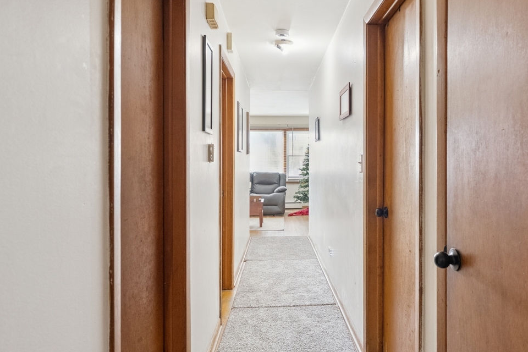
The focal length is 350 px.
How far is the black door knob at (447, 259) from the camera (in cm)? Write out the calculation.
Edge pixels: (433, 259), (461, 259)
Physical span ≈ 8.5 cm
Span in the image = 461 - 433 = 28 px
Depth = focal length × physical span / span in the image = 350 × 8.5 / 28 = 106.2 cm
